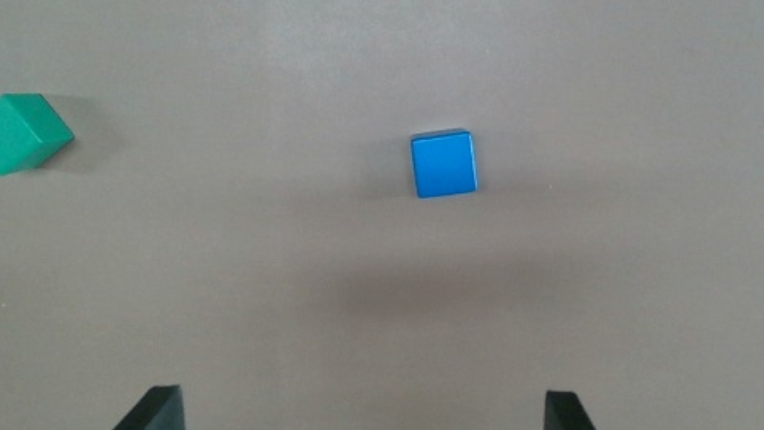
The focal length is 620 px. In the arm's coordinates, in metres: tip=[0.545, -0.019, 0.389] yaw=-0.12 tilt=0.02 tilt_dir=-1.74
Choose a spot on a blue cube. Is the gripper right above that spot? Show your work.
Blue cube: pixel (443, 154)
Where the gripper would land: (394, 188)
Gap right in the picture ≈ 0.041 m
Gap up in the picture ≈ 0.034 m
Picture right, in the arm's axes = (cos(yaw), sin(yaw)) = (cos(-0.12), sin(-0.12)) = (0.993, -0.120)
Picture up, in the arm's axes = (-sin(yaw), cos(yaw)) = (0.120, 0.993)
Move = gap right · picture right + gap up · picture up = 0.041 · (0.993, -0.120) + 0.034 · (0.120, 0.993) = (0.045, 0.029) m
New position = tip + move = (0.545, -0.019) + (0.045, 0.029) = (0.590, 0.010) m
Distance to move = √(0.045² + 0.029²) = 0.054 m
Lined up (within 0.02 m)? 0.054 ≥ 0.02, so no
